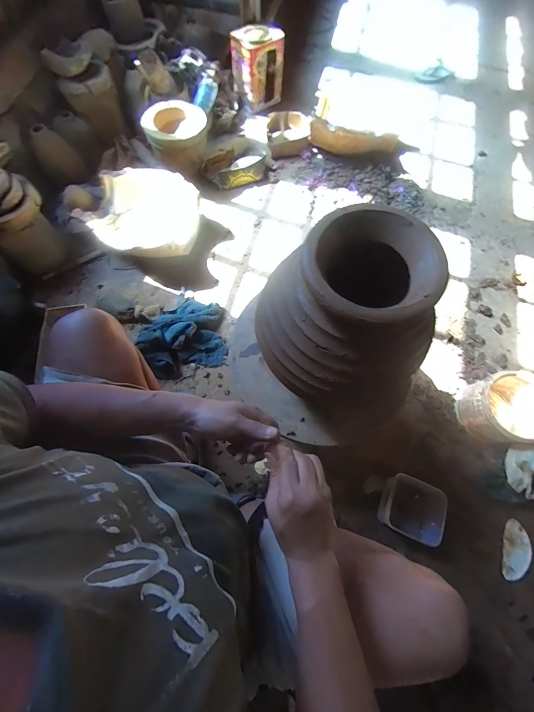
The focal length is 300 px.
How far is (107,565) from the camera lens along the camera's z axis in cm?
21.7

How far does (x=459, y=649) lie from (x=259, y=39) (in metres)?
1.725

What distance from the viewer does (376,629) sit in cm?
39.3

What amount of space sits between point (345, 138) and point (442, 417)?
3.408 ft

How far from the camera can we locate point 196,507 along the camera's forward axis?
372mm

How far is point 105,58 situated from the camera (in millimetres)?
1094

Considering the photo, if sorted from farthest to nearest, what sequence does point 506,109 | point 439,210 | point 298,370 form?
point 506,109, point 439,210, point 298,370

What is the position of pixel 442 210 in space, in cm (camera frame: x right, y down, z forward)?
(66.8, -55.4, 112.6)

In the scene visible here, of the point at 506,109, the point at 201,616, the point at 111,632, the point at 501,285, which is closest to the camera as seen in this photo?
the point at 111,632

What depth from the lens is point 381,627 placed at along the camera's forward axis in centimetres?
39.3

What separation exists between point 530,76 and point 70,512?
2.252 metres

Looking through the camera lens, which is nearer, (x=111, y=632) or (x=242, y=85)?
(x=111, y=632)

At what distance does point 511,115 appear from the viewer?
1.268m

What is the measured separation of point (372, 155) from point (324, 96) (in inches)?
12.42

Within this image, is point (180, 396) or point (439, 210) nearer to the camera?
point (180, 396)

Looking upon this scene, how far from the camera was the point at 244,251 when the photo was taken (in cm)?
106.2

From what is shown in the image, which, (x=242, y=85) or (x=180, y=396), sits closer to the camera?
(x=180, y=396)

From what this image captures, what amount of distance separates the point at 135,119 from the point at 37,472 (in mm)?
1383

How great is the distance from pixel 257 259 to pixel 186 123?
53.8 cm

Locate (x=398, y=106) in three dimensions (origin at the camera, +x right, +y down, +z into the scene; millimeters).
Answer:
(565, -1069, 1265)

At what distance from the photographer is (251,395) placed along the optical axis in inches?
24.57

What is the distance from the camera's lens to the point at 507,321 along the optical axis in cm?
96.4

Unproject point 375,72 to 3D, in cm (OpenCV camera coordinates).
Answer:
(50.0, -131.0, 136.3)
